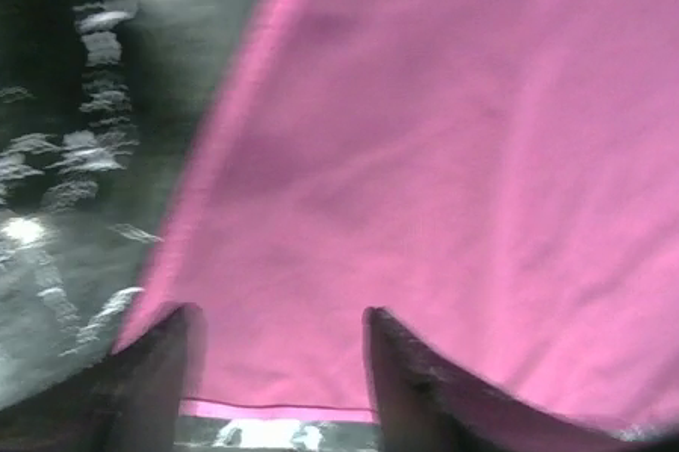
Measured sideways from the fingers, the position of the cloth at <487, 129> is 7 cm to the right.
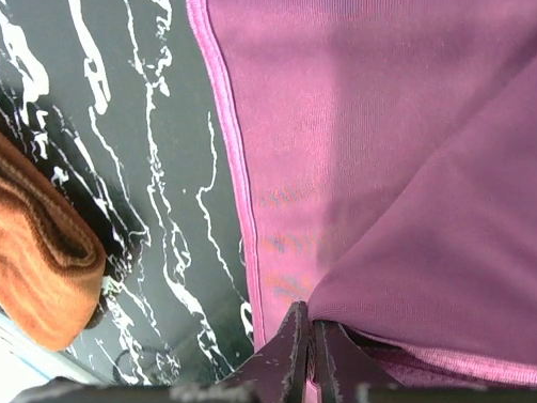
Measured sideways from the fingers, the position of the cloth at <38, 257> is 16 cm to the left.
